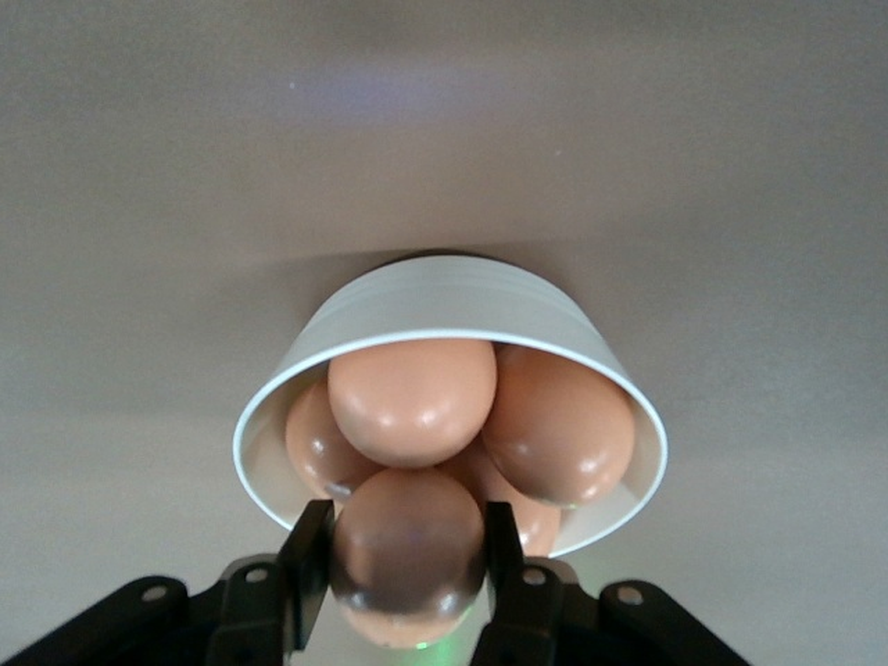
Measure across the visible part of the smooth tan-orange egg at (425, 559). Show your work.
Physical size ≈ 3.6 cm
Edges: (332, 559), (484, 559)
Apparent size = 484 − 332 = 152 px
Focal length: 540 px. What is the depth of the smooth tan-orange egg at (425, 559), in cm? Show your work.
Distance = focal length × physical size / apparent size = 540 × 3.6 / 152 = 12.8 cm
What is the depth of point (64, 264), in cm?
15.5
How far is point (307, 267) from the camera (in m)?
0.15
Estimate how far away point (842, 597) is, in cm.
32.0
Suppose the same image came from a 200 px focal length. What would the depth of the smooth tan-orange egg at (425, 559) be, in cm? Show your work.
Distance = focal length × physical size / apparent size = 200 × 3.6 / 152 = 4.7 cm
